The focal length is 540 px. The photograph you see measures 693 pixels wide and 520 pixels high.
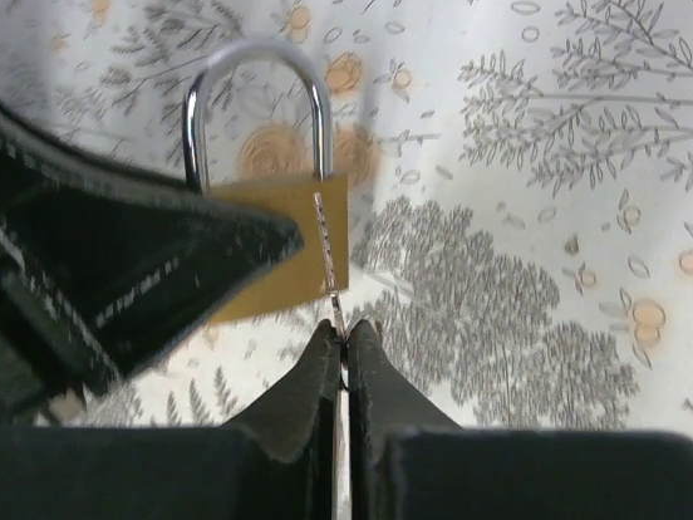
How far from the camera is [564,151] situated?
0.698ft

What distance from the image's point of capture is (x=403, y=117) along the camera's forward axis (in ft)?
0.79

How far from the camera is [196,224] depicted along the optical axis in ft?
0.57

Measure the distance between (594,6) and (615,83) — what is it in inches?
1.23

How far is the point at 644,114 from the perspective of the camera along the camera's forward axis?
20.1cm

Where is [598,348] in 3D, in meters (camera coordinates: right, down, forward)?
(0.097, 0.034, 0.208)

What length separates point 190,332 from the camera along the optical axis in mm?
176

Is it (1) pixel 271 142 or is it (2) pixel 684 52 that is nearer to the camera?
(2) pixel 684 52

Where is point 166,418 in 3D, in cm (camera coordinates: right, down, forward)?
(-10.0, 8.8, 30.0)

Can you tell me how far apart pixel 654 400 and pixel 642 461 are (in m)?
0.20

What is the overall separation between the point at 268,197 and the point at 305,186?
1.6 centimetres

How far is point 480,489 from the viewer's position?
0.104 ft

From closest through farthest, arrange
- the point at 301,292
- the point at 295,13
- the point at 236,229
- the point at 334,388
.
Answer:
the point at 334,388, the point at 236,229, the point at 301,292, the point at 295,13

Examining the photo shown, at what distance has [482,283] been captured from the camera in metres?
0.23

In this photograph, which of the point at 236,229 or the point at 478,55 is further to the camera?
the point at 478,55

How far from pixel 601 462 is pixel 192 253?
0.517 feet

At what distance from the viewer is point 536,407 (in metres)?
0.22

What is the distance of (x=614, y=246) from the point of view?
8.09 inches

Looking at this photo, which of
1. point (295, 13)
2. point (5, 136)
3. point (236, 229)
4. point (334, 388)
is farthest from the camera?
point (295, 13)

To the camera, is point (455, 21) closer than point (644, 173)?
No

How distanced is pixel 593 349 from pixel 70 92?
321 mm

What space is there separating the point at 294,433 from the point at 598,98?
0.622ft

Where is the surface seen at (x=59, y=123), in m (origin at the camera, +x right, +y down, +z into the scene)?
(-0.177, -0.084, 0.335)
